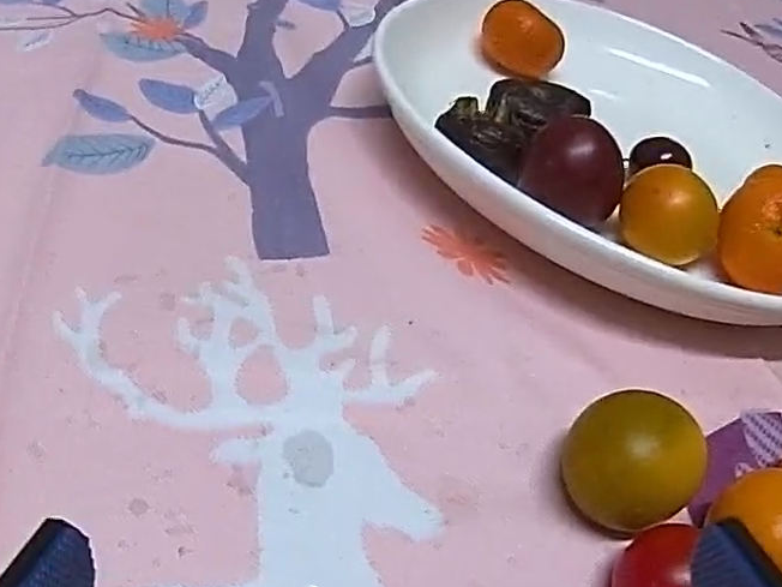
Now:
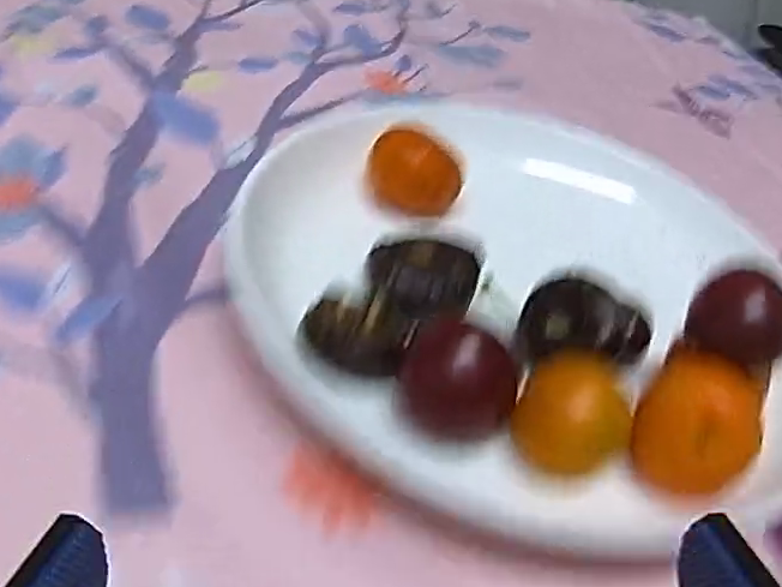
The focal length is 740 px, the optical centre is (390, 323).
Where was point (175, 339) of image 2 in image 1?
[319, 136]
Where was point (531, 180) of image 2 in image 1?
[623, 62]
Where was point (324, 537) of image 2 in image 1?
[459, 285]
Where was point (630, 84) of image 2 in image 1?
[701, 14]
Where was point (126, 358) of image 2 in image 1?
[274, 145]
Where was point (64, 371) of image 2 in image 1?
[217, 151]
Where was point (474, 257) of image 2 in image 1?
[582, 99]
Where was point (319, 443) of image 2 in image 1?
[458, 209]
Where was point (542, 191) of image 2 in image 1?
[629, 74]
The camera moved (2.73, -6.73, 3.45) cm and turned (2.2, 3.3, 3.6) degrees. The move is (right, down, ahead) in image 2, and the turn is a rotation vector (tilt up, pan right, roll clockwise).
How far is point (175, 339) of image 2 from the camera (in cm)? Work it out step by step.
Same point in image 1: (319, 136)
Lens distortion: small
With the camera's turn undone = (319, 136) rotated by (-2.2, -3.3, -3.6) degrees = (266, 171)
Disparity in y = 171 - 339 = -168 px
Pixels from centre = 171 - 323 = -152 px
Depth = (focal length * move down - pixels from centre * move ahead) / disparity = (740 * (-6.73) - (-152) * 3.45) / (-168) = (-4980.2 - (-524.4)) / (-168) = -4455.8 / (-168) = 26.5 cm
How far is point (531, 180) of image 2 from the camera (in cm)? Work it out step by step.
Same point in image 1: (623, 62)
Lens distortion: too large to triangulate
Depth by eye ≈ 37.2 cm
